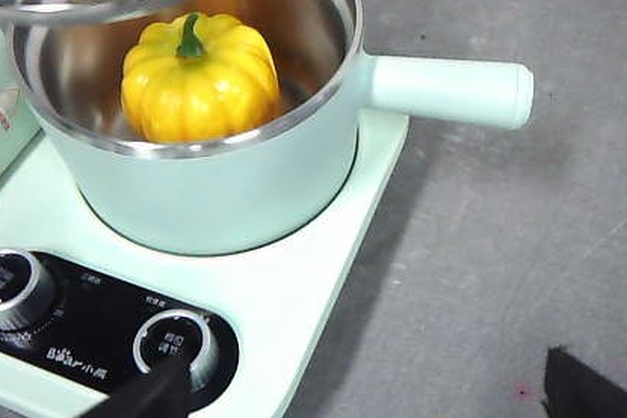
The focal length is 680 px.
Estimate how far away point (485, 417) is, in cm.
35.2
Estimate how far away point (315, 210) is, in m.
0.348
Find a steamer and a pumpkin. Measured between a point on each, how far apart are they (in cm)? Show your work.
Steamer: pixel (219, 190), depth ~ 29.3 cm
Pumpkin: pixel (200, 77), depth ~ 33.6 cm
Offset in the image plane ~ 6.0 cm
Depth offset = 33.6 - 29.3 = 4.3 cm
Total distance = sqrt(offset in the image plane**2 + depth offset**2) = sqrt(6.0**2 + 4.3**2) = 7.4 cm
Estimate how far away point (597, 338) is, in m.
0.378
